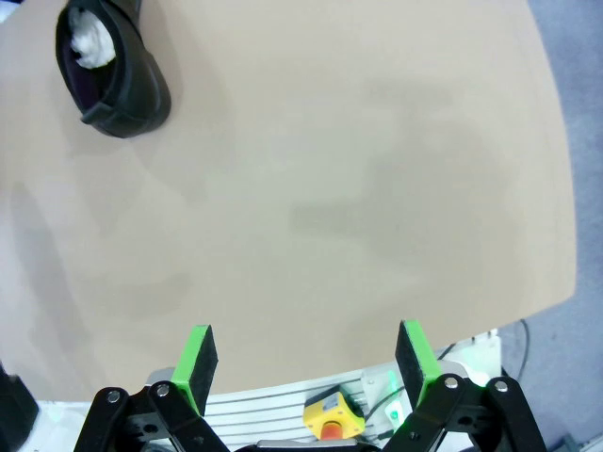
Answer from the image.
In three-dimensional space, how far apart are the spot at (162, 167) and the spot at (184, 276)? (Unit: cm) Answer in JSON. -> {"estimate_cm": 11.7}
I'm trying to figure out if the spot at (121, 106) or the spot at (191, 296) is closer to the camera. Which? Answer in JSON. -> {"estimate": "spot at (121, 106)"}
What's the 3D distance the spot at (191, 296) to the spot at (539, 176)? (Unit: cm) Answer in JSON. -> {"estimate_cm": 39.4}
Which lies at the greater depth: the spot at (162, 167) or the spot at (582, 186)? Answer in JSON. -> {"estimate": "spot at (582, 186)"}
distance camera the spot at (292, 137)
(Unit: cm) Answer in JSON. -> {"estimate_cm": 30.4}
